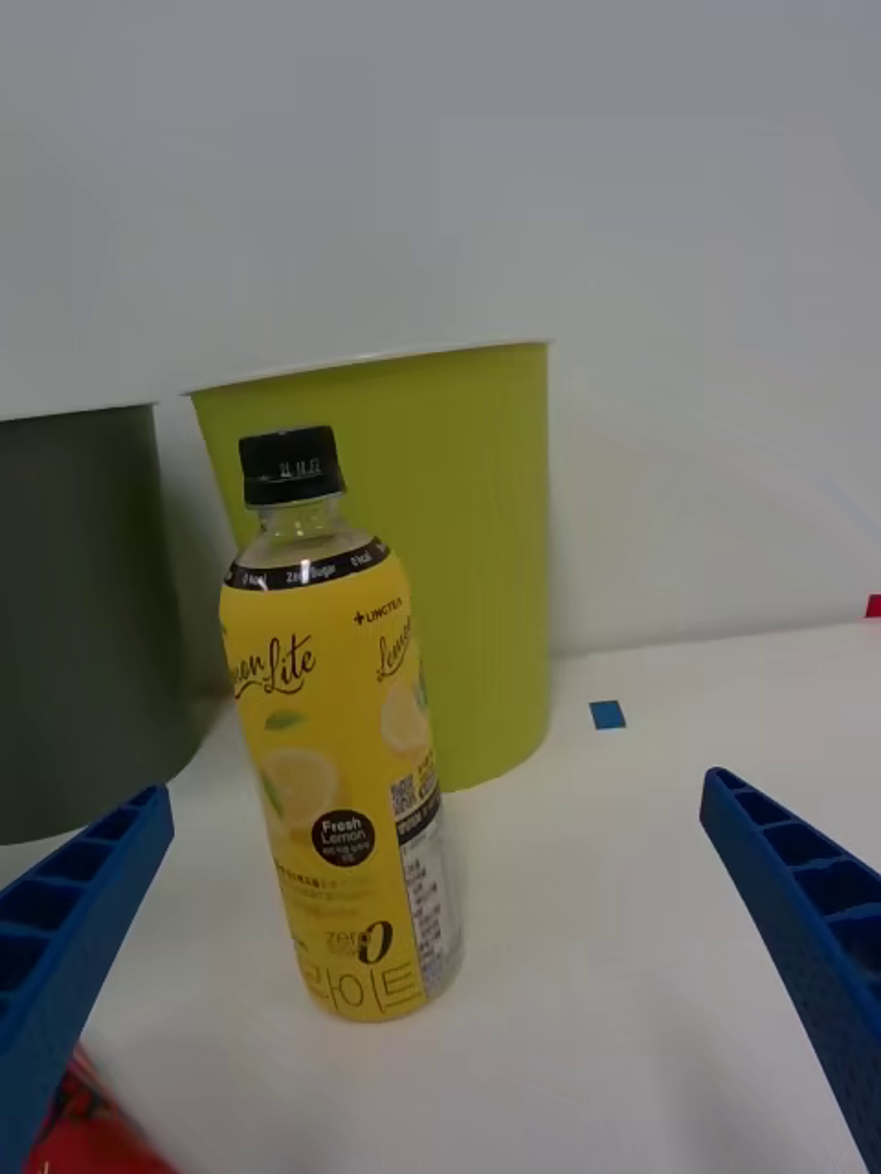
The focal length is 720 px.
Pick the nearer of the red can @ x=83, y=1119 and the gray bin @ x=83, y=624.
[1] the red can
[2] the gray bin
[1] the red can
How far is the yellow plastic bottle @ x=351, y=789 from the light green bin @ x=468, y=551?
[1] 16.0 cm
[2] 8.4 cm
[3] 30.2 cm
[1] 16.0 cm
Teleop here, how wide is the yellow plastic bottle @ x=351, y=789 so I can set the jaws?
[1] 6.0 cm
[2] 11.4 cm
[1] 6.0 cm
